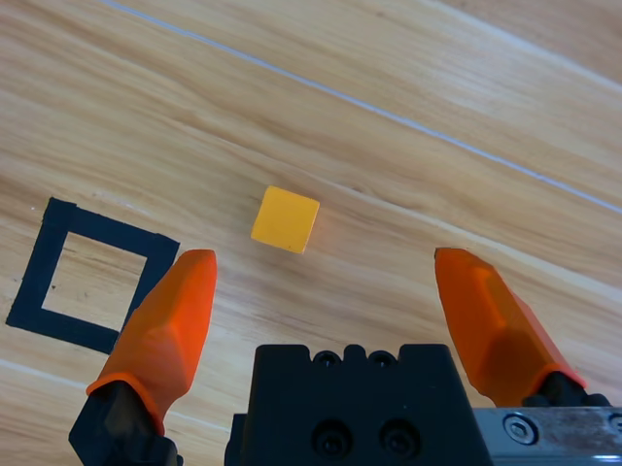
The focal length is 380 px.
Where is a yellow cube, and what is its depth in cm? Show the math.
Pixel: (286, 217)
Endpoints: (276, 246), (294, 193)
Size in the image = √((294 − 276)² + (246 − 193)²) = 56 px
Real size ≈ 3.9 cm
Distance = focal length × real size / size in the image = 380 × 3.9 / 56 = 26.5 cm
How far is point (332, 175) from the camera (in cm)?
30.7
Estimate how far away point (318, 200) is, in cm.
30.7
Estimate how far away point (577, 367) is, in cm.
33.4
